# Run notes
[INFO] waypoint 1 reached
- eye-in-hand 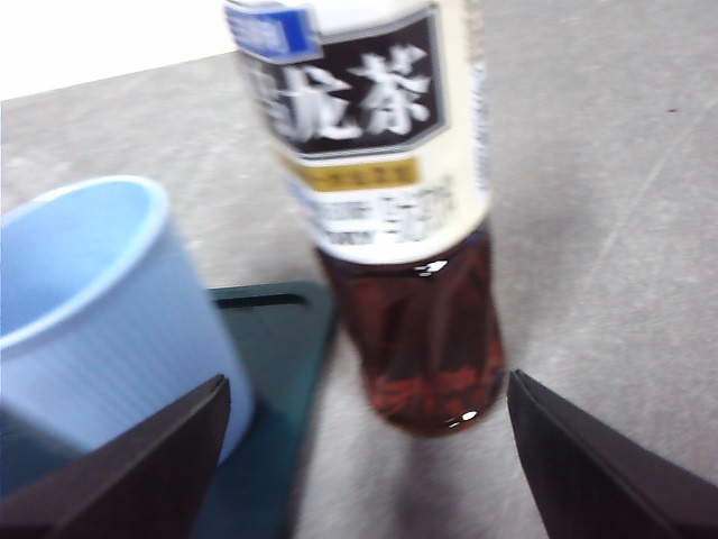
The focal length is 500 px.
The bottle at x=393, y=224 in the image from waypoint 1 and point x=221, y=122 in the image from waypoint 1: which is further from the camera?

point x=221, y=122 in the image from waypoint 1

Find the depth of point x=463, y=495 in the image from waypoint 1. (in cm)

approximately 18.6 centimetres

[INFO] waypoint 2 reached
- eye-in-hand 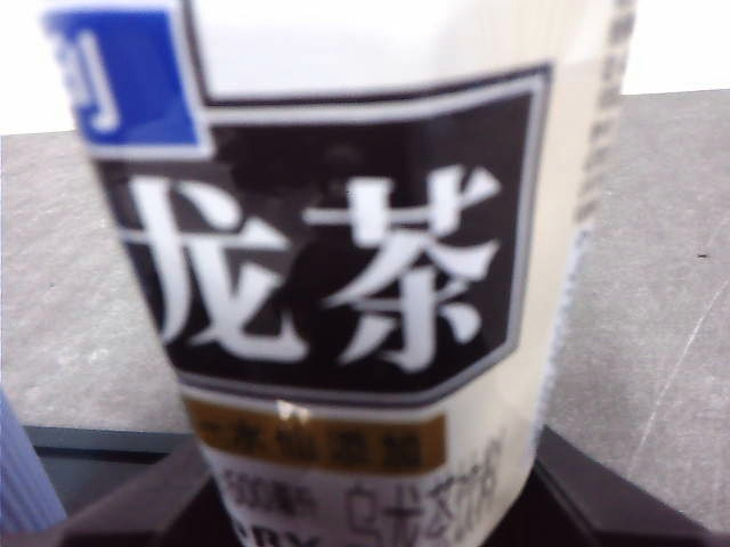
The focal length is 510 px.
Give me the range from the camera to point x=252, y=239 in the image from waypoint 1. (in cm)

approximately 33.3 centimetres

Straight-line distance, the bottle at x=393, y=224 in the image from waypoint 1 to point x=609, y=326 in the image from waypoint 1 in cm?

approximately 13.5 centimetres

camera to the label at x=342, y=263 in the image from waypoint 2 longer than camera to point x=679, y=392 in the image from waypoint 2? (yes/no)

no

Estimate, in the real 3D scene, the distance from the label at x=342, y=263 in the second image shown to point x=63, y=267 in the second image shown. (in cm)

approximately 35.8 centimetres

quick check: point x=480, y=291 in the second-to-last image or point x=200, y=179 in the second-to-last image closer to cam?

point x=480, y=291 in the second-to-last image

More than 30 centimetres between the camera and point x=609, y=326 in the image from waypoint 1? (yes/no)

no

